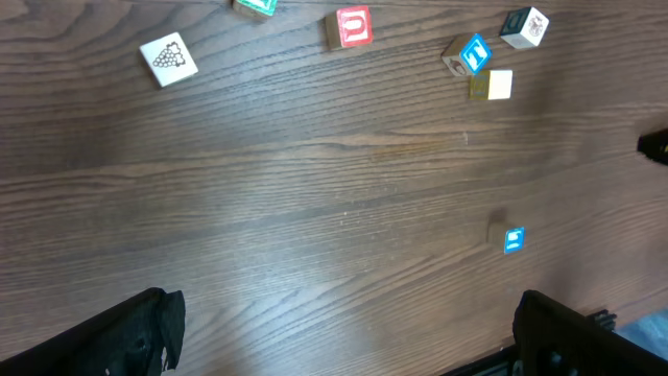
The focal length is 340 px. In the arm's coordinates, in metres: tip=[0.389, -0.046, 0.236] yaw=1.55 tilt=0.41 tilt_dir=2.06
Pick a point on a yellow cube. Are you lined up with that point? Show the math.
Yellow cube: at (491, 88)
Spot straight below the gripper: (239, 160)
Error right in the picture ≈ 0.260 m
Error up in the picture ≈ 0.071 m
Picture right, in the arm's axes = (cos(yaw), sin(yaw)) = (cos(1.55), sin(1.55)) = (0.021, 1.000)
Picture up, in the arm's axes = (-sin(yaw), cos(yaw)) = (-1.000, 0.021)
Move = error right × picture right + error up × picture up = 0.260 × (0.021, 1.000) + 0.071 × (-1.000, 0.021) = (-0.066, 0.261) m
New position = tip + move = (0.389, -0.046) + (-0.066, 0.261) = (0.323, 0.215) m
Length of the move = √((-0.066)² + 0.261²) = 0.269 m
Lined up (within 0.02 m)? 0.269 ≥ 0.02, so no
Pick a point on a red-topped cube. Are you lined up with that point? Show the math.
Red-topped cube: at (349, 22)
Spot straight below the gripper: (239, 160)
Error right in the picture ≈ 0.095 m
Error up in the picture ≈ 0.121 m
Picture right, in the arm's axes = (cos(yaw), sin(yaw)) = (cos(1.55), sin(1.55)) = (0.021, 1.000)
Picture up, in the arm's axes = (-sin(yaw), cos(yaw)) = (-1.000, 0.021)
Move = error right × picture right + error up × picture up = 0.095 × (0.021, 1.000) + 0.121 × (-1.000, 0.021) = (-0.119, 0.098) m
New position = tip + move = (0.389, -0.046) + (-0.119, 0.098) = (0.270, 0.052) m
Length of the move = √((-0.119)² + 0.098²) = 0.154 m
Lined up (within 0.02 m)? 0.154 ≥ 0.02, so no
